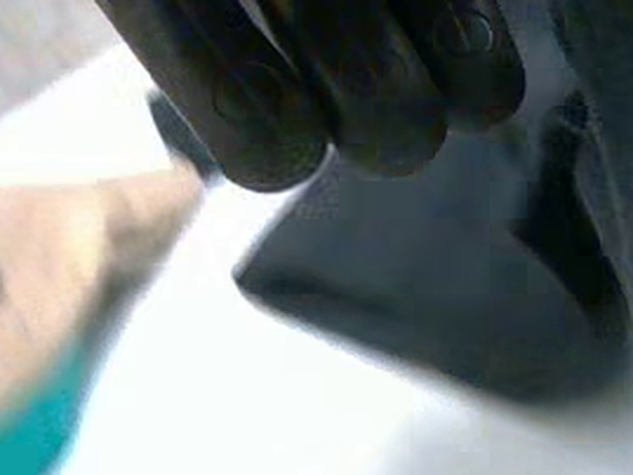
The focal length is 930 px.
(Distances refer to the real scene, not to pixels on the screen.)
Straight-line distance, pixel (38, 351) to pixel (15, 238): 4.7 cm.
Between pixel (34, 90) and pixel (15, 238), the one that comes first in depth is pixel (15, 238).
Pixel (57, 90) and pixel (71, 241) sit about 35.1 cm from each other.
The camera is separated from pixel (57, 90) by 65.0 cm.
Along the camera's viewing axis, pixel (38, 351) is 29.5 cm out.
Along the camera's viewing axis, pixel (71, 241) is 32.6 cm out.
